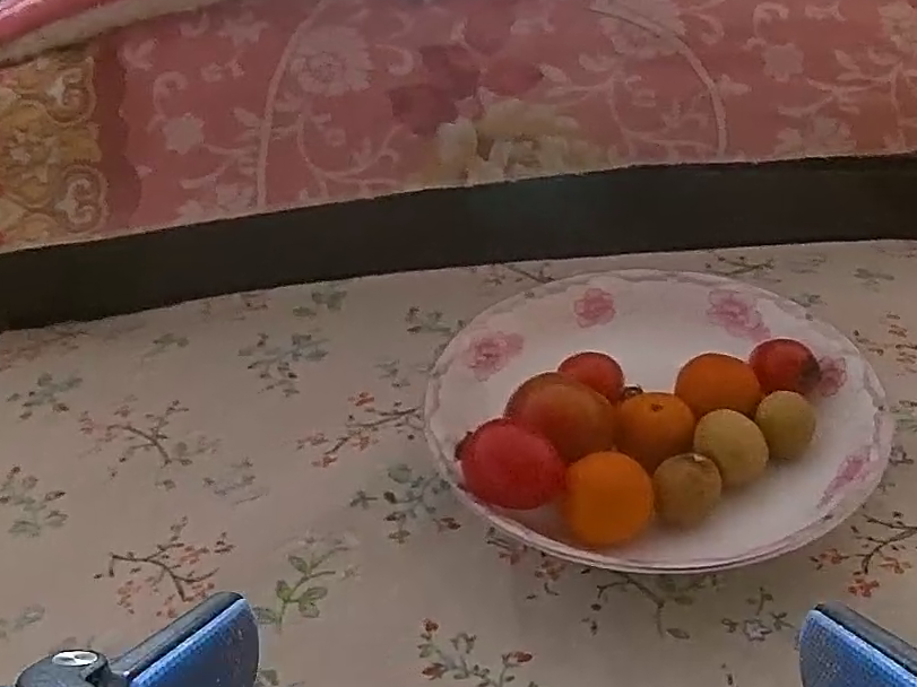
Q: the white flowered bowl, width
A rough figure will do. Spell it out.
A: eighteen centimetres
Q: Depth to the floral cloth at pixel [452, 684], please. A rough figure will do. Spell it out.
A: twenty-six centimetres
